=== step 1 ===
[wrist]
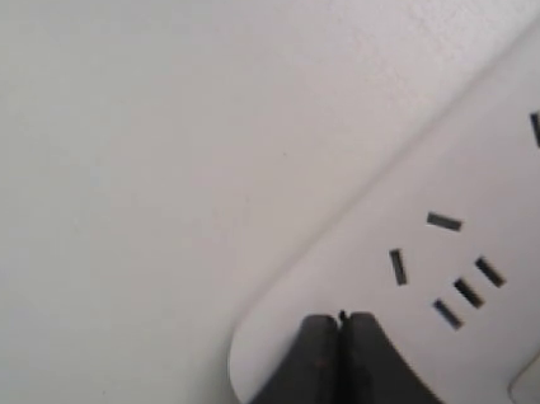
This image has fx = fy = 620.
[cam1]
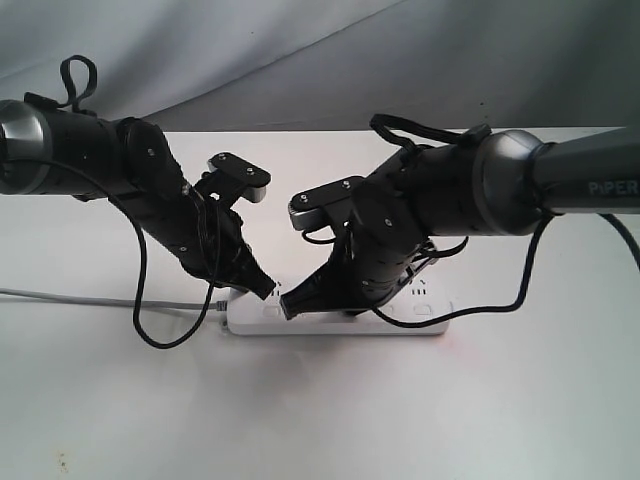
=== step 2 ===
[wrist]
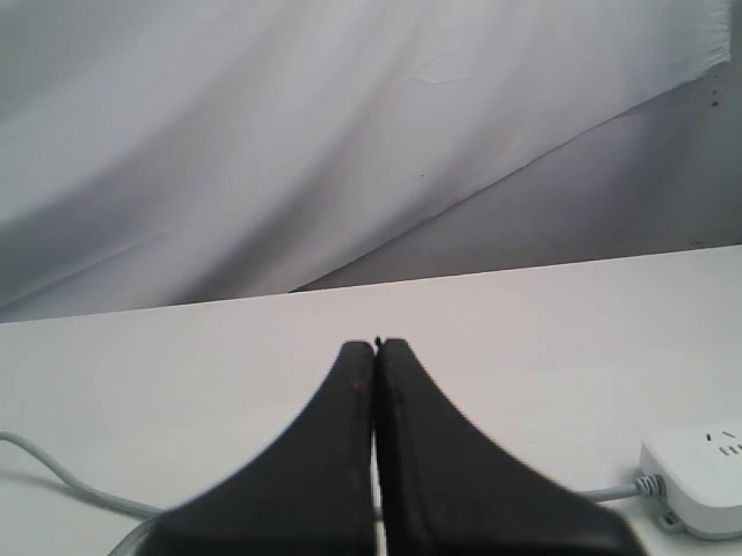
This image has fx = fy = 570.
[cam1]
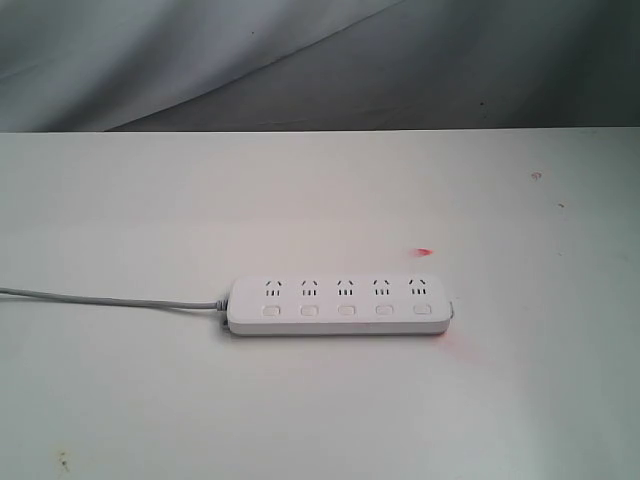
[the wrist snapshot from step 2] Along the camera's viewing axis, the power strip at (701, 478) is 33.8 centimeters out.
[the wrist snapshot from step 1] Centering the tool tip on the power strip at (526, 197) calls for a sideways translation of 3.9 centimeters right.
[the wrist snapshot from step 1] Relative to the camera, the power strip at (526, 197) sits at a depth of 13.1 centimeters.
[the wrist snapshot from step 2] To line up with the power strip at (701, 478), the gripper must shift right.
